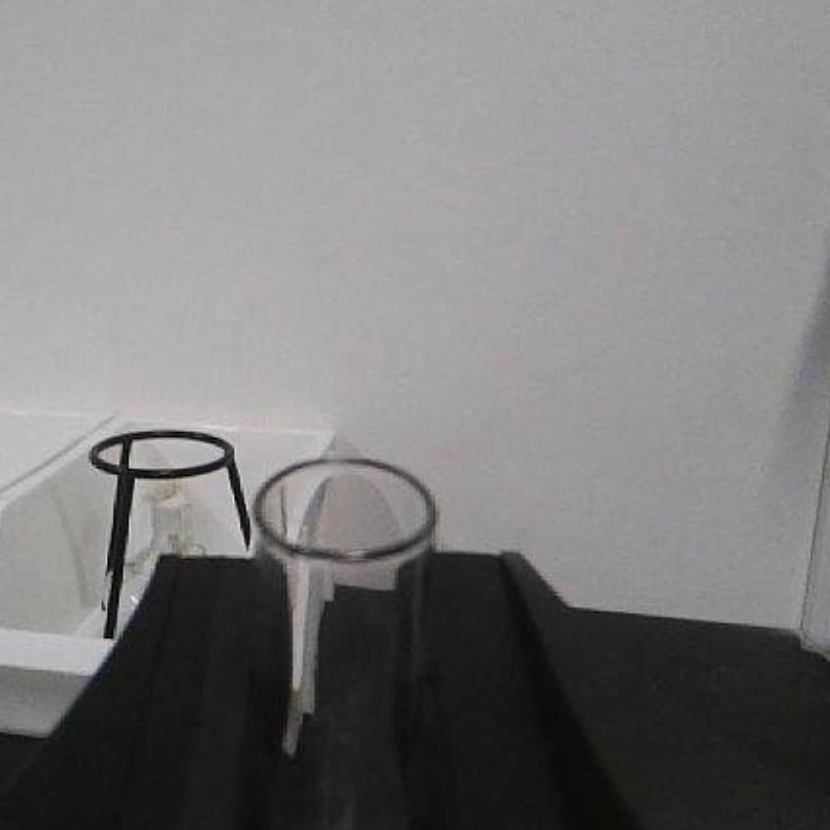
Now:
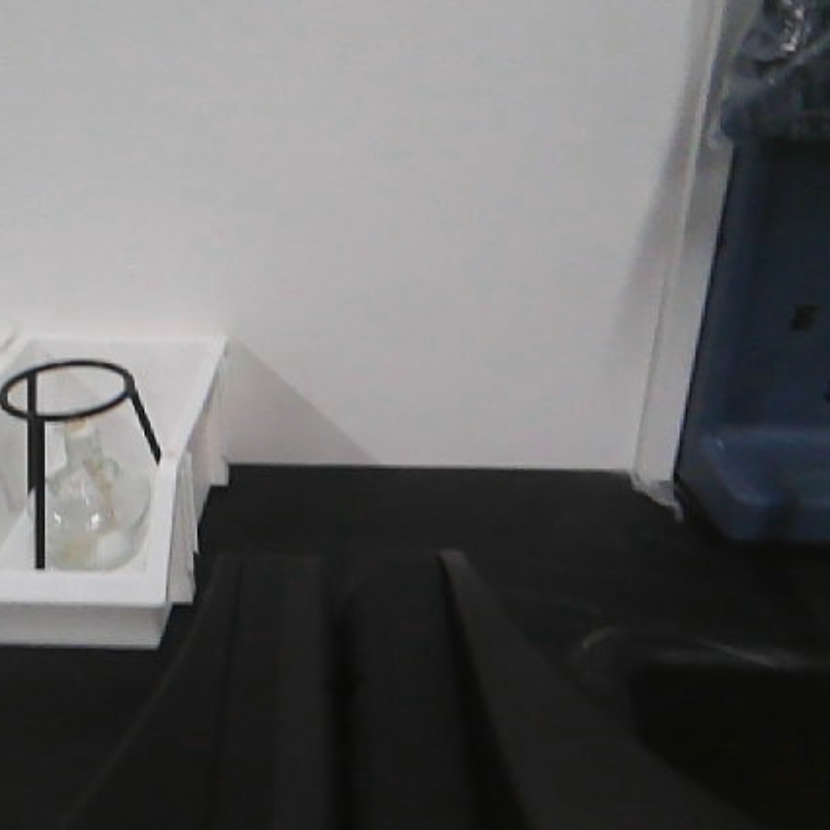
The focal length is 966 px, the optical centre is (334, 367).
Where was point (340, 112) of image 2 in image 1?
[475, 195]
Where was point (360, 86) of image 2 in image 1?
[497, 170]
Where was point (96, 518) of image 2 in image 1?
hidden
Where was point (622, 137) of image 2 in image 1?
[783, 233]
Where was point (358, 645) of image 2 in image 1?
on the gripper
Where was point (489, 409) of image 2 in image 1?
[625, 539]
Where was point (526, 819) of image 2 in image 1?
on the gripper
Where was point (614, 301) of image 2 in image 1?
[775, 419]
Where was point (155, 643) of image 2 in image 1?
hidden
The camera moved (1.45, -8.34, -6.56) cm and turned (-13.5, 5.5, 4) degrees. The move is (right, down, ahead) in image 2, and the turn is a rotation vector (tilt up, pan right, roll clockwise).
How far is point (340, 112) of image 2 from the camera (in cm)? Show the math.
Match in image 1: (475, 195)
Lens distortion: small
With the camera's turn undone = (475, 195) rotated by (13.5, -5.5, -4) degrees = (367, -59)
Parallax in y = -59 - 112 = -171 px
Pixels from centre = -59 - 367 = -426 px
Depth = (focal length * move down - pixels from centre * move ahead) / parallax = (966 * (-8.34) - (-426) * (-6.56)) / (-171) = (-8056.44 - 2794.56) / (-171) = -10851 / (-171) = 63.5 cm
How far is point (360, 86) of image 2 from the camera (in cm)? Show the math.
Match in image 1: (497, 170)
Lens distortion: small
With the camera's turn undone = (497, 170) rotated by (13.5, -5.5, -4) degrees = (389, -89)
Parallax in y = -89 - 86 = -175 px
Pixels from centre = -89 - 367 = -456 px
Depth = (focal length * move down - pixels from centre * move ahead) / parallax = (966 * (-8.34) - (-456) * (-6.56)) / (-175) = (-8056.44 - 2991.36) / (-175) = -11047.8 / (-175) = 63.1 cm
